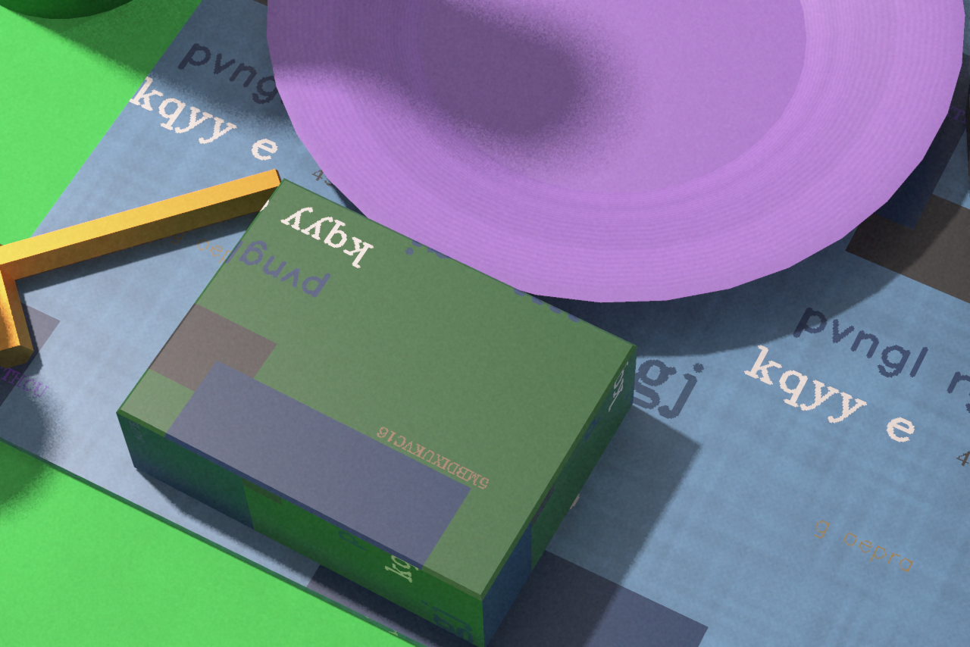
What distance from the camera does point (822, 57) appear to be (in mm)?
574

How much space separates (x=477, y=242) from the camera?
21.31 inches

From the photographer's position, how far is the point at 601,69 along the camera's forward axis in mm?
576

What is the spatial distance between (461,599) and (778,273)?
11.8 cm

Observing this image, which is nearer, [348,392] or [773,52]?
[348,392]

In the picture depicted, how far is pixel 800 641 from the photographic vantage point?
1.663 feet

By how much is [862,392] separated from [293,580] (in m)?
0.134

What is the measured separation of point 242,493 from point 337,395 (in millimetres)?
29

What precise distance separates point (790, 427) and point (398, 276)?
0.094 meters

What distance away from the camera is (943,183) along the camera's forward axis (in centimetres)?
56.3

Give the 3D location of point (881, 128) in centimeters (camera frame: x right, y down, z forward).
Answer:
(9.2, -4.5, 55.5)

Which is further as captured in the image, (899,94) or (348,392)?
(899,94)

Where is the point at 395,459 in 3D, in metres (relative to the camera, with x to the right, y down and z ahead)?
(-0.019, 0.028, 0.499)

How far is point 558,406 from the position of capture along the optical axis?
504 millimetres

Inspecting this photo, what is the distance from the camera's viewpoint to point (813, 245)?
21.15 inches

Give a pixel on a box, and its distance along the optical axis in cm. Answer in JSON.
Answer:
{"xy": [381, 410], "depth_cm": 50.5}

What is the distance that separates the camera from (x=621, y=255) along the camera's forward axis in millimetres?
540

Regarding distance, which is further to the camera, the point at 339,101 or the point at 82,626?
the point at 339,101
